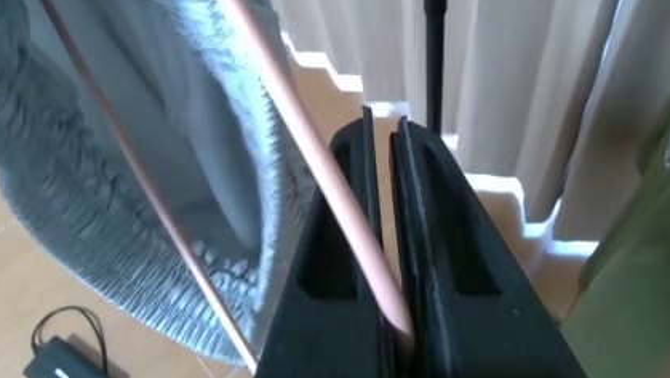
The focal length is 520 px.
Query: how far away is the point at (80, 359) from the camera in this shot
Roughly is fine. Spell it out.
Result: one hundred twenty-one centimetres
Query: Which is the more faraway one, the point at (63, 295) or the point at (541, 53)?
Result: the point at (63, 295)
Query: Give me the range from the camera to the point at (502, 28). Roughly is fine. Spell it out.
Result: seventy-five centimetres
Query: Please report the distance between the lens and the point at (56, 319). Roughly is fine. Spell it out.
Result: one hundred thirty-three centimetres
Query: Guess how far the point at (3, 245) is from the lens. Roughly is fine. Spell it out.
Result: one hundred forty-nine centimetres
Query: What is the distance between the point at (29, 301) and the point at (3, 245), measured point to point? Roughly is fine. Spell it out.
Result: twenty-two centimetres
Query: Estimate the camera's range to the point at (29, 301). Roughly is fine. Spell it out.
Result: one hundred thirty-eight centimetres
